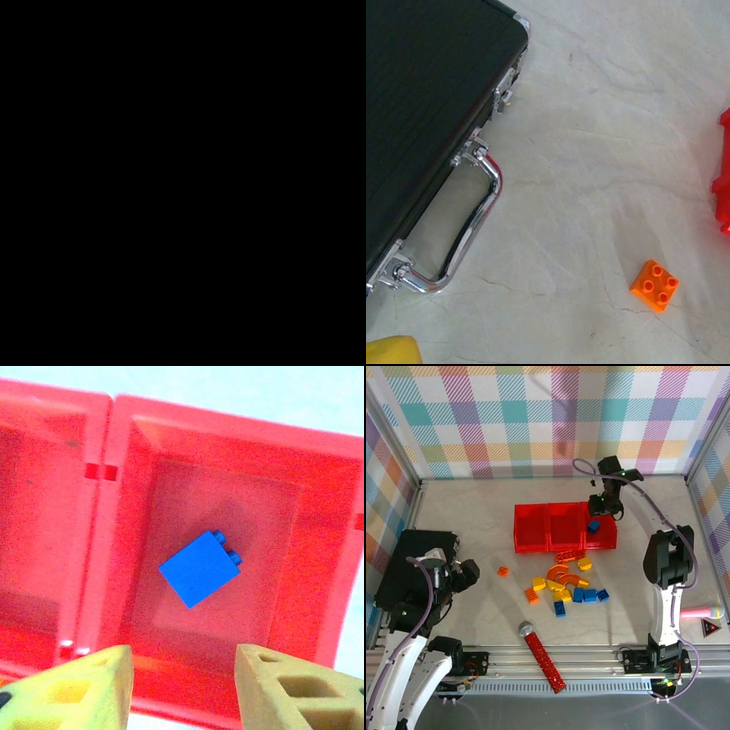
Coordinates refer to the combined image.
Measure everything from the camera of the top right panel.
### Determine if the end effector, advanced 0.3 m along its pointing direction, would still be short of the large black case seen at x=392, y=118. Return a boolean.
False

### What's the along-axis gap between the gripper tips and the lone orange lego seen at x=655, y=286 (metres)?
0.170 m along the approach axis.

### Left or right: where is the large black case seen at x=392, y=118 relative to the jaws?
Left for the large black case seen at x=392, y=118.

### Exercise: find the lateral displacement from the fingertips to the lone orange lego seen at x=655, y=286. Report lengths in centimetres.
4.9 cm right or so.

